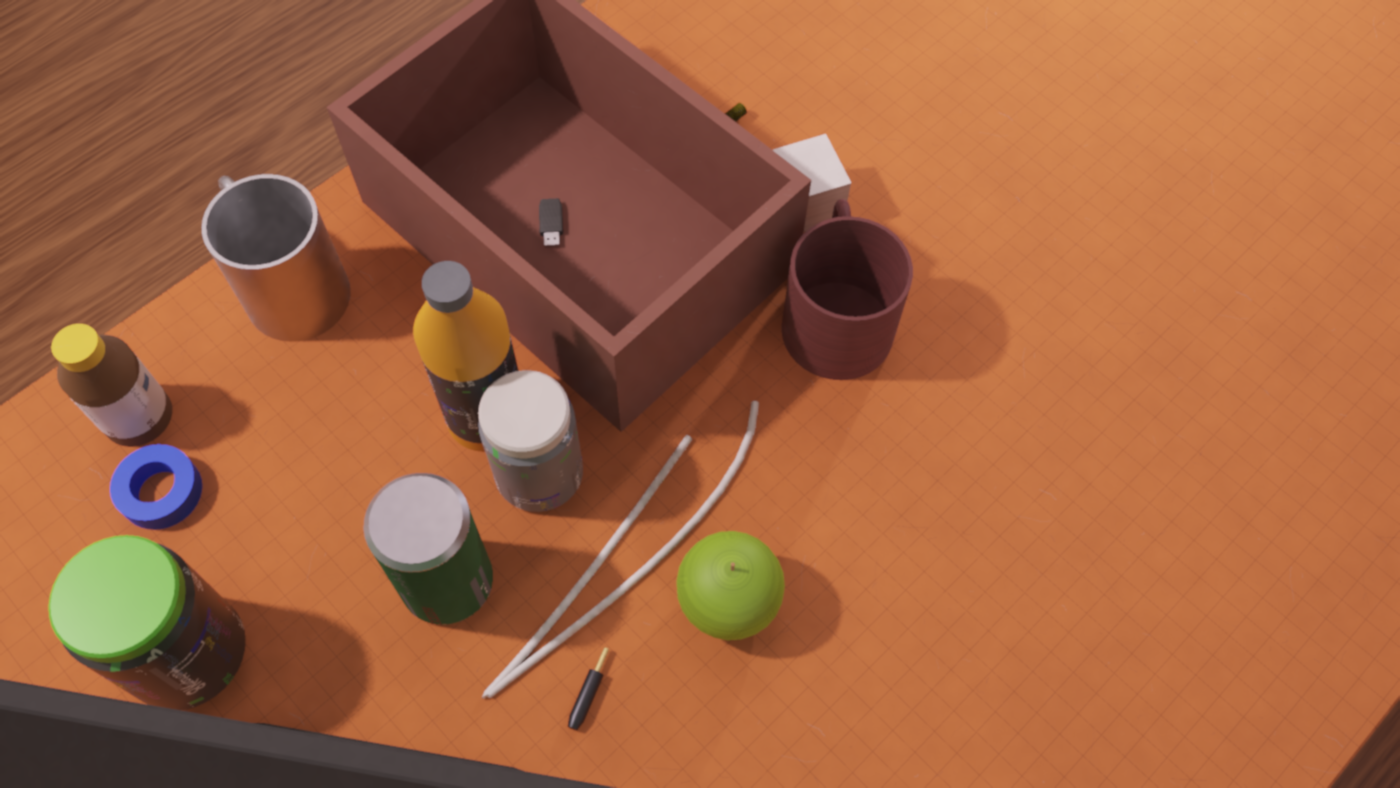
**Question:** Work out which of the can at x=429, y=547 and the mug at x=268, y=235 is closer to the camera.
**Answer:** can

**Question:** Which is more close to camera, the jar at x=147, y=622 or the spot at pixel x=106, y=243?
**Answer:** jar at x=147, y=622

**Question:** Depth check: which is nearer the camera, the spot at pixel x=607, y=363 or the spot at pixel x=1335, y=191?
**Answer:** spot at pixel x=607, y=363

**Question:** Please compare the spot at pixel x=667, y=309 and the spot at pixel x=646, y=120 and say which is nearer to the camera.
**Answer:** spot at pixel x=667, y=309

**Question:** depth of the spot at pixel x=232, y=383
Measure in inches. Just the number.
**Answer:** 38.3

**Question:** what depth is the spot at pixel x=152, y=703 at
Measure in inches. Just the number.
**Answer:** 33.1

